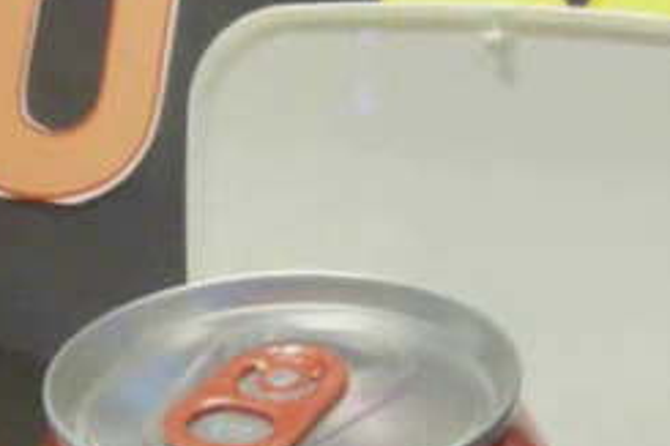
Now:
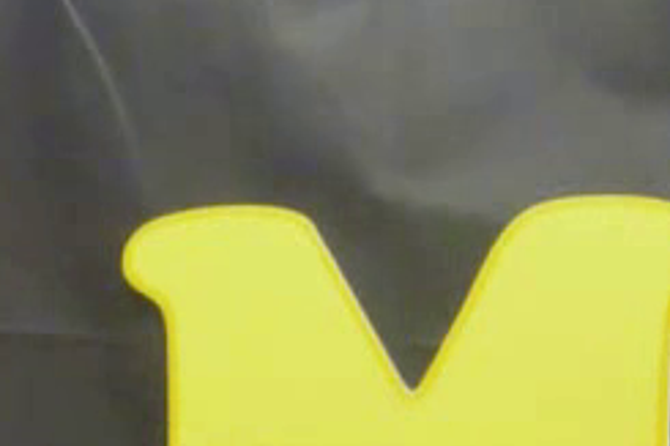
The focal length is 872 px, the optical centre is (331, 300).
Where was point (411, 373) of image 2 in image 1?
[576, 1]
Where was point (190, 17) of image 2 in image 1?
out of view
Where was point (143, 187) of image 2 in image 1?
out of view
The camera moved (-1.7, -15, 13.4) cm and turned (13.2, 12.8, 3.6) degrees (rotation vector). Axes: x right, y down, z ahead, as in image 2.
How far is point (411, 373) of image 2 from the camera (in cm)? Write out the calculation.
Same point in image 1: (576, 1)
Lens distortion: too large to triangulate
Estimated depth ≈ 50.6 cm
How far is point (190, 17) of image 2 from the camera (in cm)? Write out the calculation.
Same point in image 1: out of view, so can't triangulate
Estimated depth ≈ 56.1 cm
